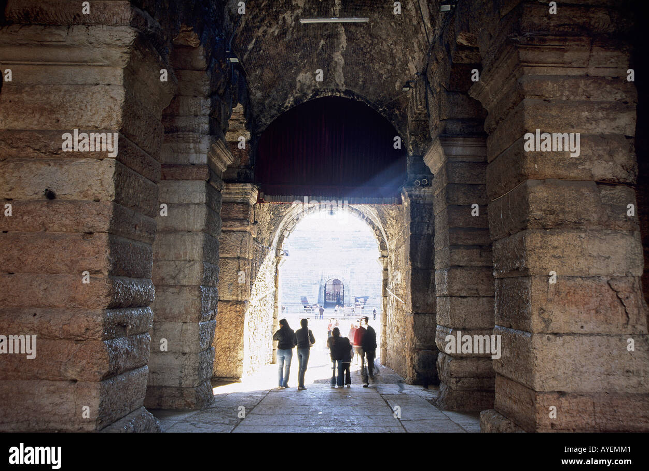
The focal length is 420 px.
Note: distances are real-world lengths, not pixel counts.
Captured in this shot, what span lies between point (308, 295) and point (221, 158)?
25.4 meters

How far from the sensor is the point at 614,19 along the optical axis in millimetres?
3045

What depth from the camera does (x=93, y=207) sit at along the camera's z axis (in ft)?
8.90

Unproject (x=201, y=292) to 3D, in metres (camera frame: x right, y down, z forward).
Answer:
(-1.39, 0.64, 4.74)

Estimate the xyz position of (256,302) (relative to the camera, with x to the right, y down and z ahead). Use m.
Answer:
(-1.35, 1.32, 8.29)

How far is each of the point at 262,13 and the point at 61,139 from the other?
4.27 m

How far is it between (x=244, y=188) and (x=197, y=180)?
2.39m

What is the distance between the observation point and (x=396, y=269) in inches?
368

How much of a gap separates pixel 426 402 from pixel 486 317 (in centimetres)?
132

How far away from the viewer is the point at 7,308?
8.71 feet

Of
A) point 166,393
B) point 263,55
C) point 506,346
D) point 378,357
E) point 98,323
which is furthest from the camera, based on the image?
point 378,357

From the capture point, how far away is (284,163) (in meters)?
8.15

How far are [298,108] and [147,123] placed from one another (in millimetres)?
5307

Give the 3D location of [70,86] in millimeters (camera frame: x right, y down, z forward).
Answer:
(-1722, -1014, 2841)

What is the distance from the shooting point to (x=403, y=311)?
7.88 meters

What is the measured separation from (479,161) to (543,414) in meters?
3.10

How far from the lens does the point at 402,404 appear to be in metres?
5.06

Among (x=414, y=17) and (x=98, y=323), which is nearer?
(x=98, y=323)

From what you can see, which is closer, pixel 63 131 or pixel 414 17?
pixel 63 131

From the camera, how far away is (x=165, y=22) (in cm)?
349

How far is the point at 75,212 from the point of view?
2.71 metres

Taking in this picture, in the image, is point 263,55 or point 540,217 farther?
point 263,55

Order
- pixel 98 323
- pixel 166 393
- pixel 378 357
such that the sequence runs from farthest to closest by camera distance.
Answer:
pixel 378 357 → pixel 166 393 → pixel 98 323
